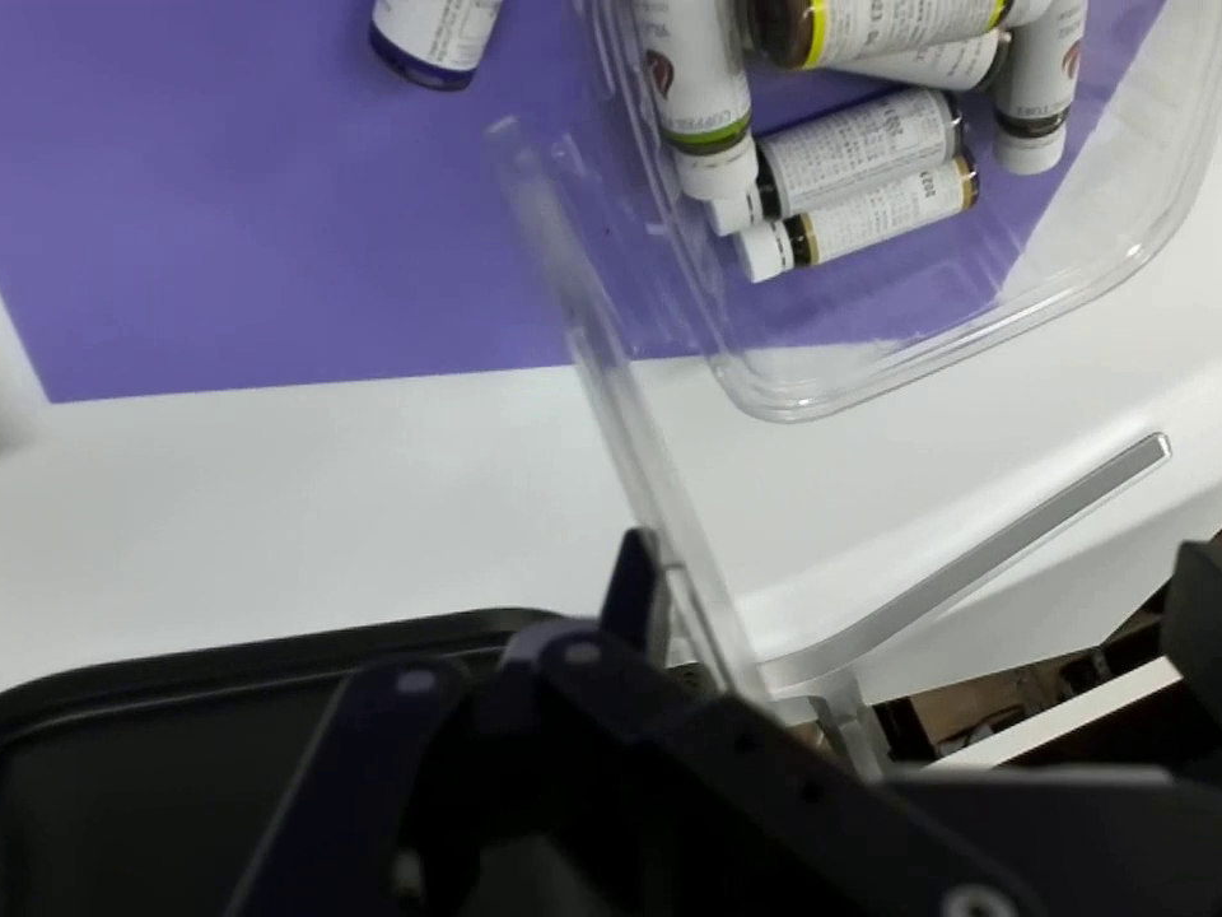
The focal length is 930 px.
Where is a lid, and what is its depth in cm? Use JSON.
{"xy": [713, 176], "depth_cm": 24.5}
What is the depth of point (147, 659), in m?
0.386
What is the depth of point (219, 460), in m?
0.313
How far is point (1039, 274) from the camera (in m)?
0.387
